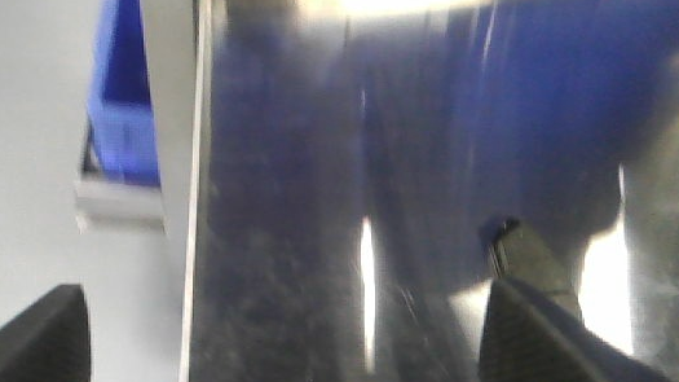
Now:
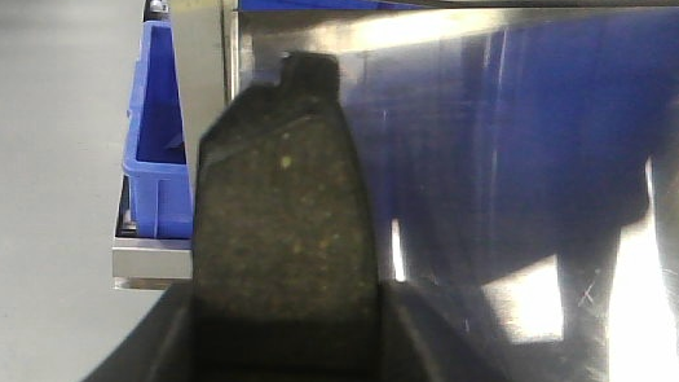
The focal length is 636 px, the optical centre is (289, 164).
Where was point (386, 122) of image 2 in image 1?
[364, 107]
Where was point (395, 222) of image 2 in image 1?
[365, 221]
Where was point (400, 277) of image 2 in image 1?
[364, 285]
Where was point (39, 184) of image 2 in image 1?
[5, 113]
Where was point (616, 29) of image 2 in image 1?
[610, 9]
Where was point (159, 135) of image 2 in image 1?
[129, 77]
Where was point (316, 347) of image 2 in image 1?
moved
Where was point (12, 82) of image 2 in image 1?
out of view
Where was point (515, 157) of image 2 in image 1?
[493, 153]
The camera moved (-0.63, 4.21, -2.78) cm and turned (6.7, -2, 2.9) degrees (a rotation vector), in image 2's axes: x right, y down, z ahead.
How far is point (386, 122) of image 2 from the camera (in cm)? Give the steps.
In image 1: (364, 107)
Lens distortion: small
Corrected for the turn = (364, 107) rotated by (-6.7, 2, -2.9) degrees = (385, 177)
Parallax in y = 177 - 122 = 55 px
Pixels from centre = 177 - 164 = 13 px
Depth = (focal length * move down - pixels from centre * move ahead) / parallax = (636 * 4.21 - 13 * (-2.78)) / 55 = (2677.56 - (-36.14)) / 55 = 2713.7 / 55 = 49.3 cm
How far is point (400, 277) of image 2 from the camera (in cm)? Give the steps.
In image 1: (364, 285)
Lens distortion: small
Corrected for the turn = (364, 285) rotated by (-6.7, 2, -2.9) degrees = (397, 360)
Parallax in y = 360 - 277 = 83 px
Pixels from centre = 360 - 164 = 196 px
Depth = (focal length * move down - pixels from centre * move ahead) / parallax = (636 * 4.21 - 196 * (-2.78)) / 83 = (2677.56 - (-544.88)) / 83 = 3222.44 / 83 = 38.8 cm
